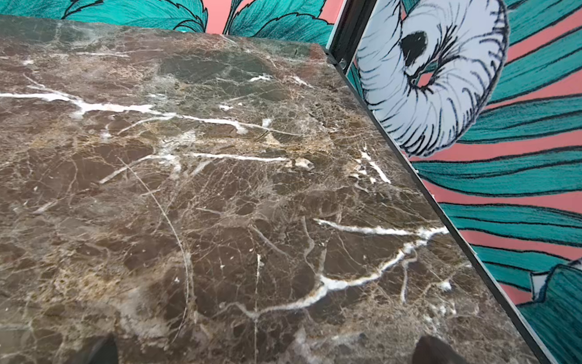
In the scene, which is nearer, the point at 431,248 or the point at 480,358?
the point at 480,358

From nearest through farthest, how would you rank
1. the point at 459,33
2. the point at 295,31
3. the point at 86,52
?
the point at 86,52 < the point at 459,33 < the point at 295,31

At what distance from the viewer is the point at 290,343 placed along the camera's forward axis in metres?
0.17

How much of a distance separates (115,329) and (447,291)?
0.21 m

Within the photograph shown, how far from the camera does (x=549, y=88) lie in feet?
0.85

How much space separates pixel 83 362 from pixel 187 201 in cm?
13.6

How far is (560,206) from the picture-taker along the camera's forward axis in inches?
10.16

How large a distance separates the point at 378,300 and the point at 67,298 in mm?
182

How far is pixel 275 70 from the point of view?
349 mm

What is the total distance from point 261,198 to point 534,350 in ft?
0.66

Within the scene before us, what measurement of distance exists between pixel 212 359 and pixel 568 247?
27.7cm

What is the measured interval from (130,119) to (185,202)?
93 millimetres

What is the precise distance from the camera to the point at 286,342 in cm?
16.7

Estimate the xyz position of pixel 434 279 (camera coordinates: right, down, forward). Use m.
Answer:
(0.100, 0.064, 0.224)

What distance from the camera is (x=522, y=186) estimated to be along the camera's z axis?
0.915 ft

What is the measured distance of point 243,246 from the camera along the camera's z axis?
0.642 ft

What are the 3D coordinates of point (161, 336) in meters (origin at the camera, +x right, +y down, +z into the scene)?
(-0.068, 0.075, 0.150)

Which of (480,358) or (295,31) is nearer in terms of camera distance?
(480,358)

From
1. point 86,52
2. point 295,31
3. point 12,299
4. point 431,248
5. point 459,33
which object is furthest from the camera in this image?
point 295,31

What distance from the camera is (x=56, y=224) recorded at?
0.551ft

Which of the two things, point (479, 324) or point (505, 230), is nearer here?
point (479, 324)

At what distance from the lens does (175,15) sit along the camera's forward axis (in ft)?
1.19

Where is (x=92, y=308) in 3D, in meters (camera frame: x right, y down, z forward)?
(-0.105, 0.062, 0.148)
